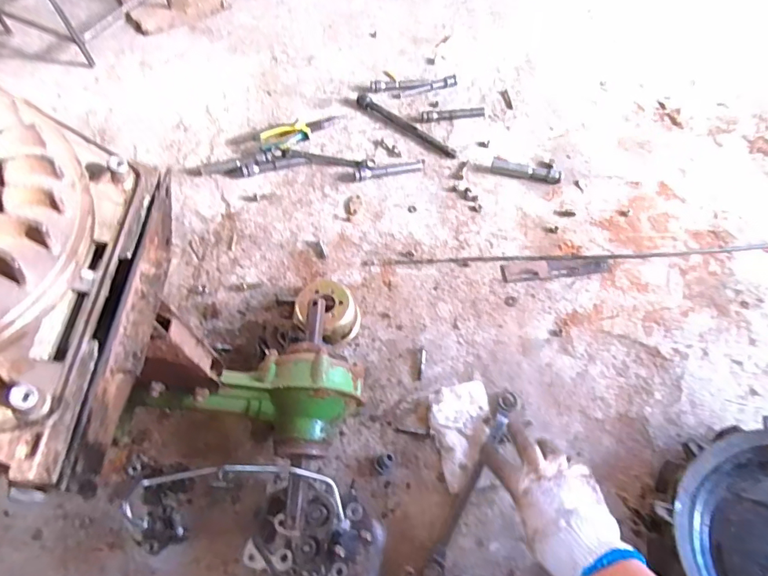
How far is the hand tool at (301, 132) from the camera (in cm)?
86.9
